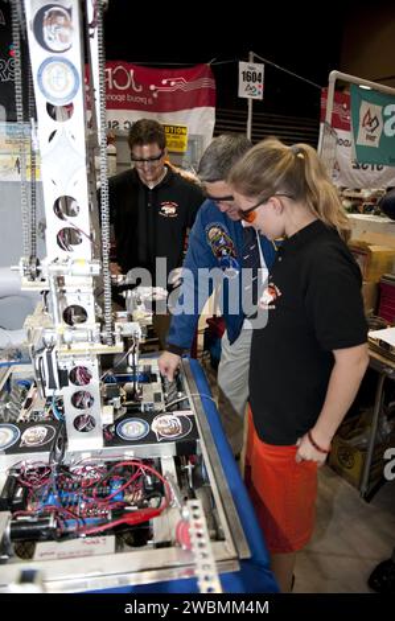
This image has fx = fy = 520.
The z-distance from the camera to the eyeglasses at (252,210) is 1.33 m.
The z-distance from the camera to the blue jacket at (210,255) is 1.94 m.
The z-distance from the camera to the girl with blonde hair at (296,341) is 1.30 m.
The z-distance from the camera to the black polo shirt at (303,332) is 1.29 m.
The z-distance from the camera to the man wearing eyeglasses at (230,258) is 1.89 m.
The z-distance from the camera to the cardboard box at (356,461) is 2.32 m.
